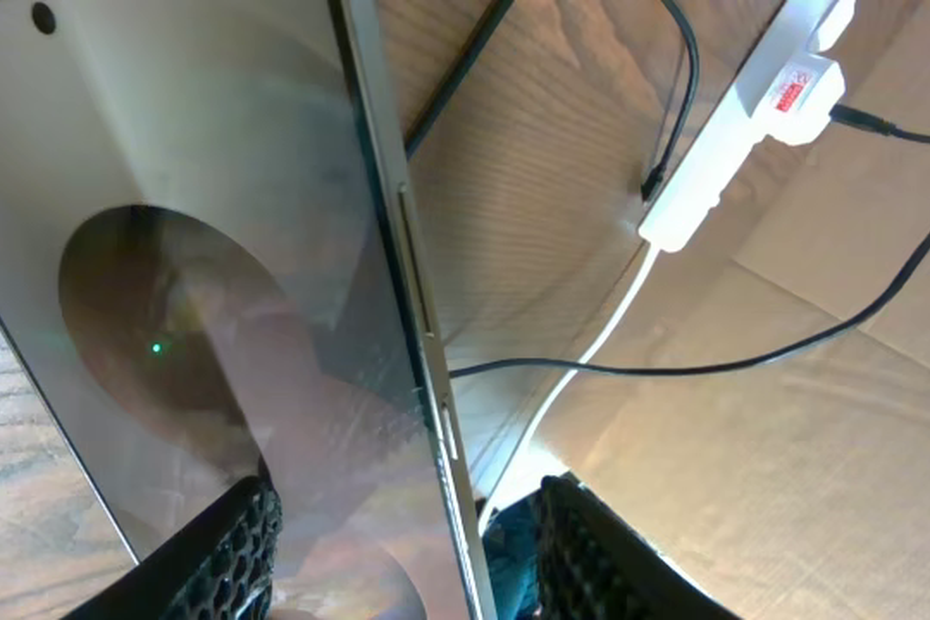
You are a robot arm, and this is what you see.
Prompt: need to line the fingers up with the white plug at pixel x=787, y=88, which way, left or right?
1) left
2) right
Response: 2

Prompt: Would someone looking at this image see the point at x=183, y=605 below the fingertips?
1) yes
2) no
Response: 1

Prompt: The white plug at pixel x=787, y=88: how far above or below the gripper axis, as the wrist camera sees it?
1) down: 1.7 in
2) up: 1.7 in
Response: 2

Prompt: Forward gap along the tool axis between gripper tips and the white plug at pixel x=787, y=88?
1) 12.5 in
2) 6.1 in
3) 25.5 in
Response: 1

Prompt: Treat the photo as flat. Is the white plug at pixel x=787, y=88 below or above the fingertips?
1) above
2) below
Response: 1

